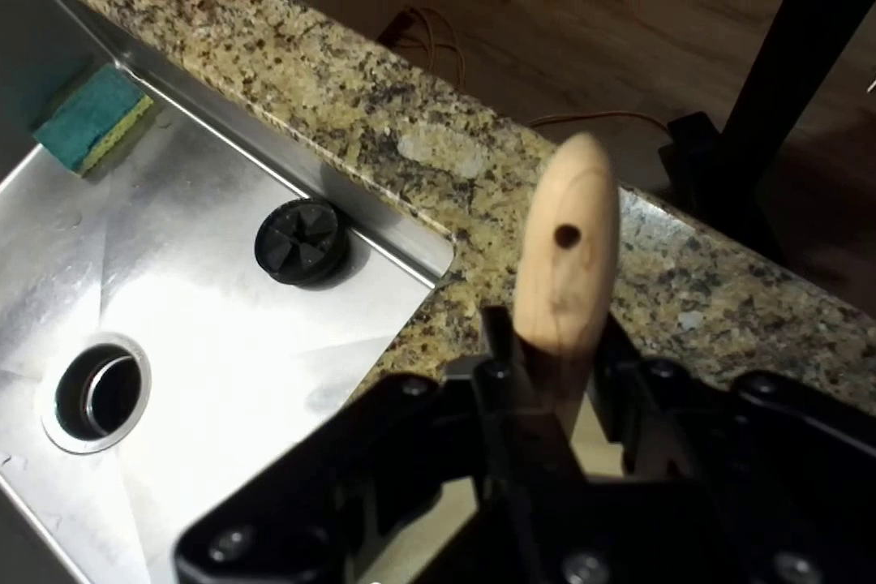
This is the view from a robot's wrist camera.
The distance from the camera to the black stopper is 53.5 cm.
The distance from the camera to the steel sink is 55.7 cm.
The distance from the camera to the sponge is 62.3 cm.
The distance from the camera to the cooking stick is 13.5 cm.
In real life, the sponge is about 11.0 cm long.
